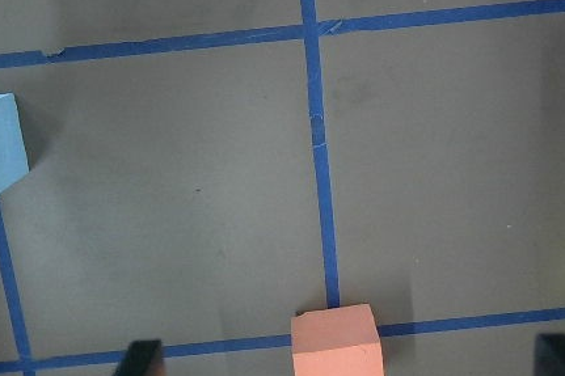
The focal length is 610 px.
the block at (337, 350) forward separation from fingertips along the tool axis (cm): 25.0
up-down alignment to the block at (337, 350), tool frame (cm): down: 12.3
